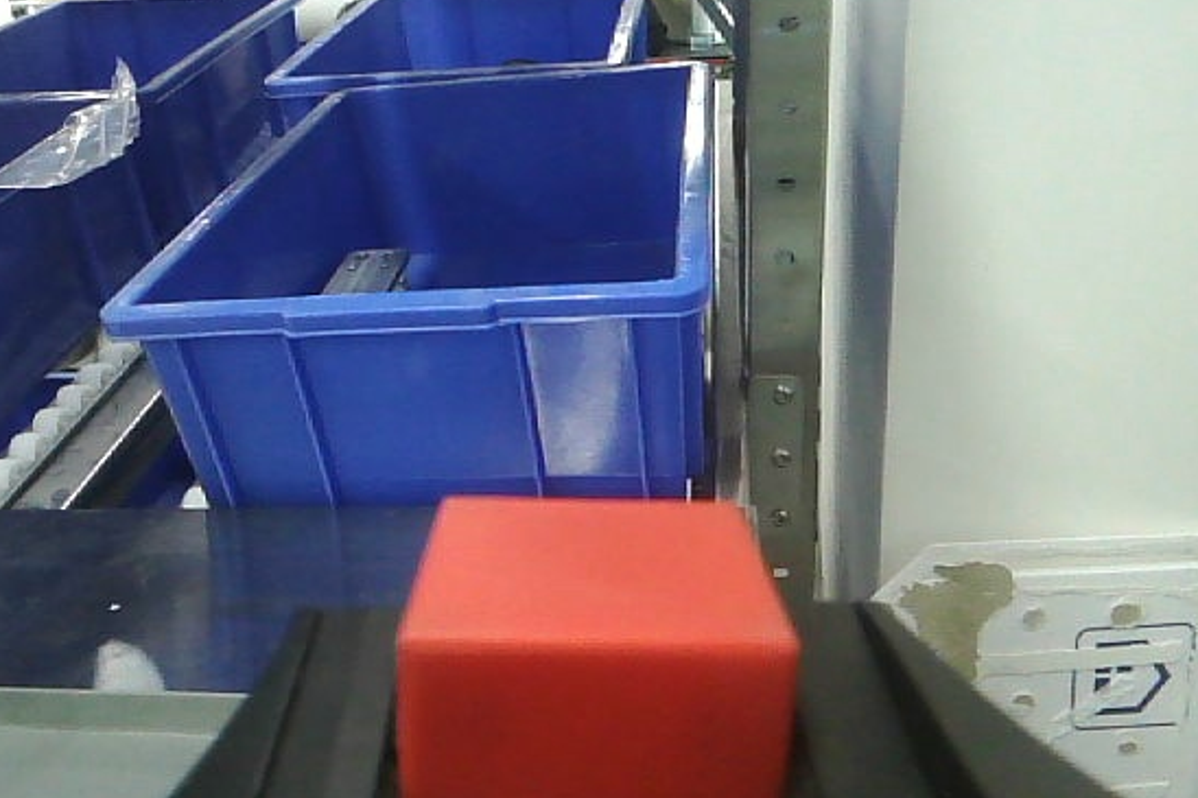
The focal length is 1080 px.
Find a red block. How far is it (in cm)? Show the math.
Location: (602, 650)
Opposite edges: (398, 722), (790, 722)
Apparent size = 790 − 398 = 392 px
Actual size ≈ 3.1 cm
Distance = focal length × actual size ÷ apparent size = 1080 × 3.1 ÷ 392 = 8.5 cm
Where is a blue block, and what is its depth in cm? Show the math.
Location: (534, 366)
Opposite edges: (114, 298), (708, 278)
Apparent size = √((708 − 114)² + (298 − 278)²) = 594 px
Actual size ≈ 34.6 cm
Distance = focal length × actual size ÷ apparent size = 1080 × 34.6 ÷ 594 = 62.9 cm
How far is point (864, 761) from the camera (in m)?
0.085
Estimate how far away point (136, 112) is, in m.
0.918
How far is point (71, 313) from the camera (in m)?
0.942
